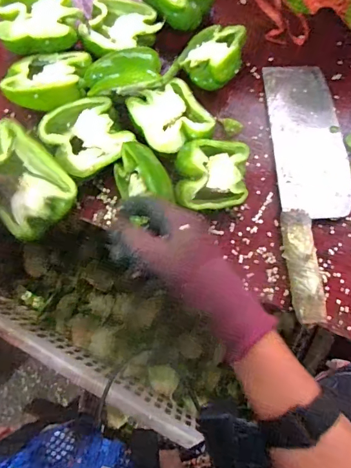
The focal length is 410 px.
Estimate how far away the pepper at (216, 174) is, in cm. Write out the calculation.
Endpoints: (174, 191), (248, 191)
Physical span ≈ 8.5 cm
Span in the image = 248 − 174 = 74 px
Depth = focal length × physical span ÷ span in the image = 410 × 8.5 ÷ 74 = 47.1 cm
